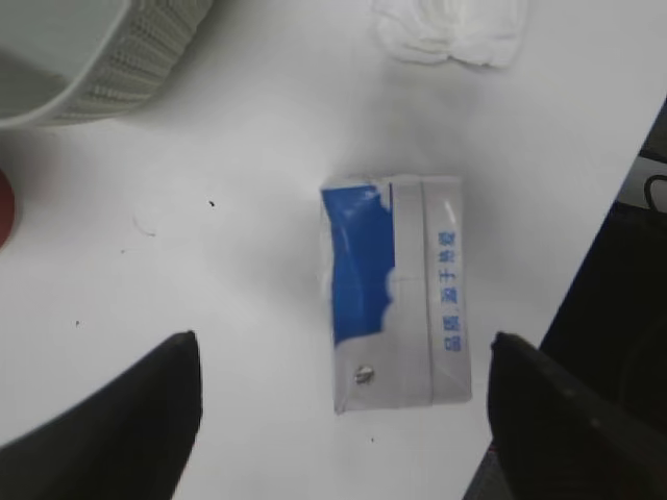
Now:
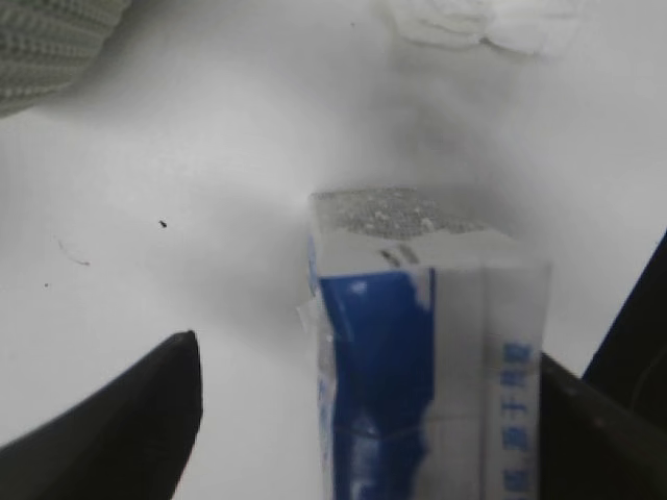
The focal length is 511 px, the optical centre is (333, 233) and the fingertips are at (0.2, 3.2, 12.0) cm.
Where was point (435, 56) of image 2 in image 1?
[416, 70]
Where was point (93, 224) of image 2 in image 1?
[159, 204]
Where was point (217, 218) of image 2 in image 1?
[251, 199]
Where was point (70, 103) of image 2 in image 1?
[146, 113]
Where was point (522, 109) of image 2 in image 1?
[483, 109]
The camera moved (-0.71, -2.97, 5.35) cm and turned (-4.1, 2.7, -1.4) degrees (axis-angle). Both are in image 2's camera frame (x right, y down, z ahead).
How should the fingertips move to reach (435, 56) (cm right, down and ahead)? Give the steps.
In image 1: (416, 70)
Lens distortion: small
With the camera's turn undone = (416, 70) rotated by (4.1, -2.7, 1.4) degrees = (398, 32)
Shift in x = 398 − 435 = -37 px
Pixels from centre = 398 − 333 = 65 px
Depth = (focal length × move right − pixels from centre × move ahead) / shift = (511 × (-0.71) − 65 × 5.35) / (-37) = (-362.81 − 347.75) / (-37) = -710.56 / (-37) = 19.2 cm
Right of the camera = (x − centre x) × depth / focal length = (435 − 333) × 19.2 / 511 = 3.8 cm
Down from the camera = (y − centre y) × depth / focal length = (56 − 233) × 19.2 / 511 = -6.7 cm
Offset = (right, down, depth) − fingertips = (3.8, -6.7, 19.2) − (0.2, 3.2, 12.0) = (3.6, -9.9, 7.2) cm
Is that point where the fingertips would close? no
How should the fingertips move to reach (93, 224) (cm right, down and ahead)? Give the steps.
In image 1: (159, 204)
Lens distortion: small
With the camera's turn undone = (159, 204) rotated by (4.1, -2.7, 1.4) degrees = (132, 162)
Shift in y = 162 − 224 = -62 px
Pixels from centre = 162 − 233 = -71 px
Depth = (focal length × move down − pixels from centre × move ahead) / shift = (511 × (-2.97) − (-71) × 5.35) / (-62) = (-1517.67 − (-379.85)) / (-62) = -1137.82 / (-62) = 18.4 cm
Right of the camera = (x − centre x) × depth / focal length = (93 − 333) × 18.4 / 511 = -8.6 cm
Down from the camera = (y − centre y) × depth / focal length = (224 − 233) × 18.4 / 511 = -0.3 cm
Offset = (right, down, depth) − fingertips = (-8.6, -0.3, 18.4) − (0.2, 3.2, 12.0) = (-8.8, -3.5, 6.4) cm
Is that point where the fingertips would close? no
